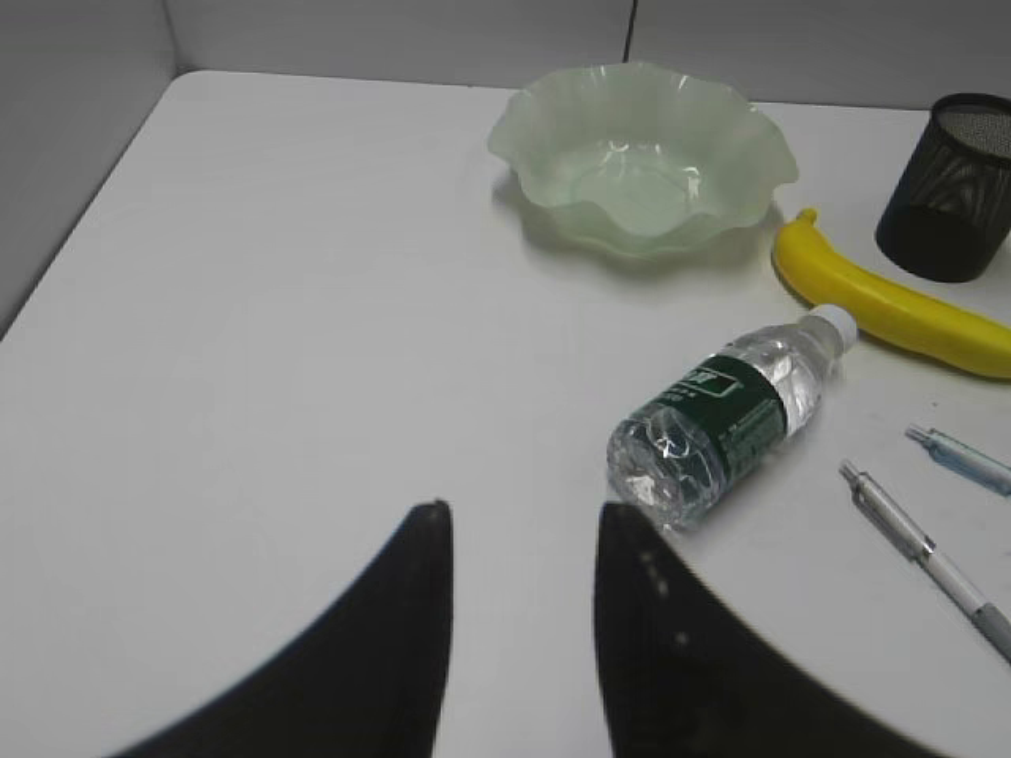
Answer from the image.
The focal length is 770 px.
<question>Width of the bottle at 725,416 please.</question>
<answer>About 5.7 cm.</answer>
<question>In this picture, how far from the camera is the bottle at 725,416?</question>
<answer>About 37.8 cm.</answer>
